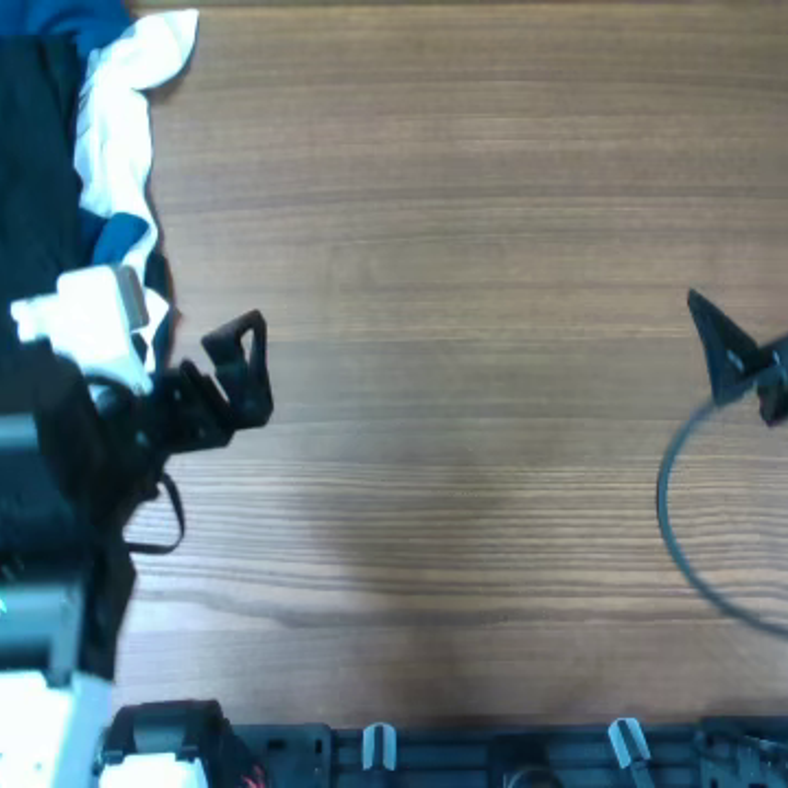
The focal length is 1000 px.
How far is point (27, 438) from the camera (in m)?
0.487
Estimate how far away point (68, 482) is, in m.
0.526
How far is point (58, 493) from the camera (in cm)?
51.2
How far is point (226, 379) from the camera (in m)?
0.630
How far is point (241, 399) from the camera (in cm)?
63.9
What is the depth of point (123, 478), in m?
0.579
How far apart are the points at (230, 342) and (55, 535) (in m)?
0.157
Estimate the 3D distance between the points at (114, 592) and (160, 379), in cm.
14.3
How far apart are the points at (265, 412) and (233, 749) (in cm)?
25.8
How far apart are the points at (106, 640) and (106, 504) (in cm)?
8.5
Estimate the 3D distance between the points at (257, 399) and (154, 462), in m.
0.076
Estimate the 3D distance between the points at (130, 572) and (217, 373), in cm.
14.1
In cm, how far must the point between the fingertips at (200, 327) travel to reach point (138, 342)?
4.9
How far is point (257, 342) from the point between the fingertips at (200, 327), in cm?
5.7
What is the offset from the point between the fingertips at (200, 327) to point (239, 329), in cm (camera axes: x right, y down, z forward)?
4.3, 0.6, -6.2
